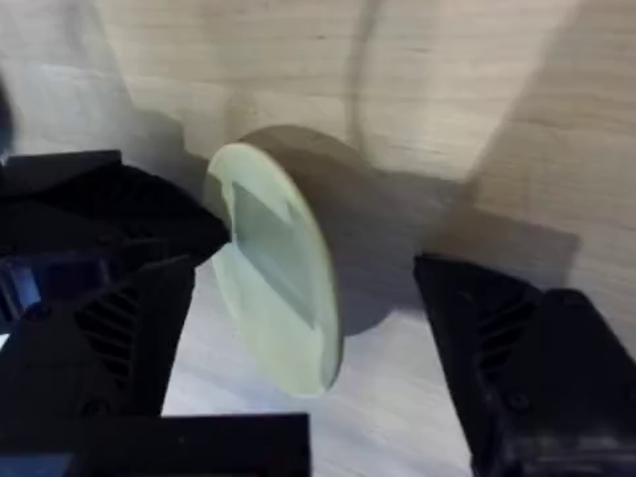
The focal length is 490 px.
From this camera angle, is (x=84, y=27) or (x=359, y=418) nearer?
(x=84, y=27)

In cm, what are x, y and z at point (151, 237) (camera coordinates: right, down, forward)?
(-7.0, 0.0, 20.3)

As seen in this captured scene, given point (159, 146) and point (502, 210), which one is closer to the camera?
point (502, 210)

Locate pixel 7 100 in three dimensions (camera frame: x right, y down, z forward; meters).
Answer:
(-0.190, -0.085, 0.288)

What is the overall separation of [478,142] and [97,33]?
18.6 cm

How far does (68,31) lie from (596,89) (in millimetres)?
236

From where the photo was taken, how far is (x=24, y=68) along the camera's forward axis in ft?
0.874

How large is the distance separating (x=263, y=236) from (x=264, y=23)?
8.9cm

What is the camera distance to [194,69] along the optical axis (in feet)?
0.705

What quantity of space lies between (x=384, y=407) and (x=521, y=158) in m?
0.153

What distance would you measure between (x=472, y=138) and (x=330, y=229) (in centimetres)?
7.6

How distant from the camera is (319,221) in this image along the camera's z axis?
22.3 cm

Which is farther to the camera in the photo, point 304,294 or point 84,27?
point 84,27

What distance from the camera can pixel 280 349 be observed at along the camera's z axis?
22.6 centimetres

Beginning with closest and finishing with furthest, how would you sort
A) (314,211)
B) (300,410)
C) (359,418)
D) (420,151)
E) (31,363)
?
(31,363) → (420,151) → (314,211) → (359,418) → (300,410)

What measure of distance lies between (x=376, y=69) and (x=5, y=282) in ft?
0.518

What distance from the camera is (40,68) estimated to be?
261mm

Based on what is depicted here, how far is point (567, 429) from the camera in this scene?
105 millimetres

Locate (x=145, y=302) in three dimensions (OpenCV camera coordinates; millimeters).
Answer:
(-56, 21, 156)

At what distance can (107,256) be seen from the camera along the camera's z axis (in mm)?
184

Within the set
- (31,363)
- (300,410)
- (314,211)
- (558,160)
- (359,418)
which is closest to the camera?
(31,363)

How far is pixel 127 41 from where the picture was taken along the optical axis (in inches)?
8.84

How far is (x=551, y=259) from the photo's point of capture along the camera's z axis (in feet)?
0.599
